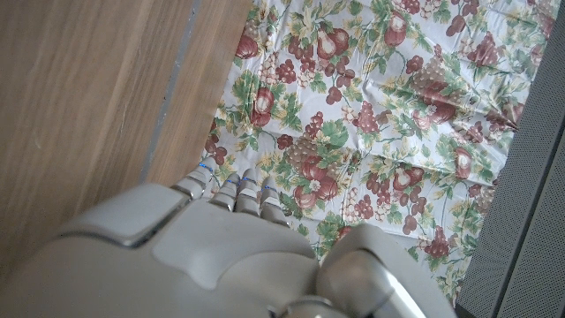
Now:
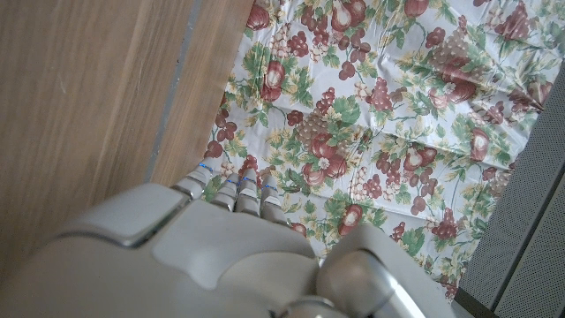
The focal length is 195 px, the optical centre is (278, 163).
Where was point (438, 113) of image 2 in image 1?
[422, 134]
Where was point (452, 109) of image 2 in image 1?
[435, 129]
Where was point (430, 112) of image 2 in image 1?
[414, 133]
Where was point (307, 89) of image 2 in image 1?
[296, 114]
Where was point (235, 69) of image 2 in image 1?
[224, 96]
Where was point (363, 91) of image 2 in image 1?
[350, 114]
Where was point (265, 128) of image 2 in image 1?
[255, 152]
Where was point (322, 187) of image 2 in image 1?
[314, 210]
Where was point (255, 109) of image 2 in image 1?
[245, 134]
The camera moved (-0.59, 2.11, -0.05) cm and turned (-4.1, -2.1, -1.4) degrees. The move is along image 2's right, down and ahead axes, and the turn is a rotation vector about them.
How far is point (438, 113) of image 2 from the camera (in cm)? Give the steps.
Match in image 1: (422, 134)
Lens distortion: small
Without the rotation = (422, 134) rotated by (4.1, 2.1, 1.4) degrees = (436, 122)
Shift in y = 122 - 113 = 9 px, too small to triangulate
Depth by eye ≈ 54.9 cm
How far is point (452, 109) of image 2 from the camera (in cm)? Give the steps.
Match in image 1: (435, 129)
Lens distortion: small
Without the rotation = (435, 129) rotated by (4.1, 2.1, 1.4) degrees = (451, 117)
Shift in y = 117 - 109 = 8 px, too small to triangulate
Depth by eye ≈ 56.2 cm
